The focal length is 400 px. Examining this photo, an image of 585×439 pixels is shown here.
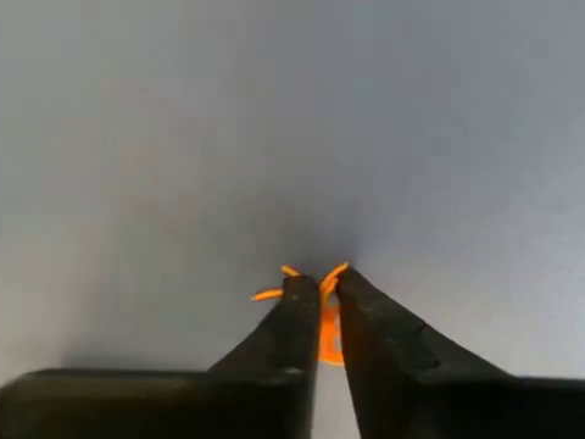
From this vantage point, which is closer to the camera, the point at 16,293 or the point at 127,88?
the point at 127,88

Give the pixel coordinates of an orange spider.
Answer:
(327, 328)

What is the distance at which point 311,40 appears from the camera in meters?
0.074

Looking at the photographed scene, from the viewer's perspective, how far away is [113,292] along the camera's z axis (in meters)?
0.109

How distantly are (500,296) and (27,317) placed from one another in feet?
0.451

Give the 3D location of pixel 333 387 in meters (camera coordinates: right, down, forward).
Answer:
(0.013, 0.056, 0.131)

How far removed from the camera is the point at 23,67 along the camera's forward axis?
3.01 inches

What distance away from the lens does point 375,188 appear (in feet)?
0.297

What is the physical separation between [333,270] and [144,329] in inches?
2.40

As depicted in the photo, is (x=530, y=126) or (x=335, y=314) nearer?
(x=530, y=126)

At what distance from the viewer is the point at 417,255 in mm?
101

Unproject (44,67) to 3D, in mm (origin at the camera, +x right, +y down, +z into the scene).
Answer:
(-50, -30, 77)

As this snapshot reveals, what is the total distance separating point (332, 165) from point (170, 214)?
0.041m

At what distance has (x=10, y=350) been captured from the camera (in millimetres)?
124

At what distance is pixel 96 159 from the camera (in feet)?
0.286

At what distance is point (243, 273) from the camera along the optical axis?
0.344 feet

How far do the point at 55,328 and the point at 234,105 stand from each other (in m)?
0.092

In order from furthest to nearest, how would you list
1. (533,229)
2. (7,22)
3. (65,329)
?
1. (65,329)
2. (533,229)
3. (7,22)
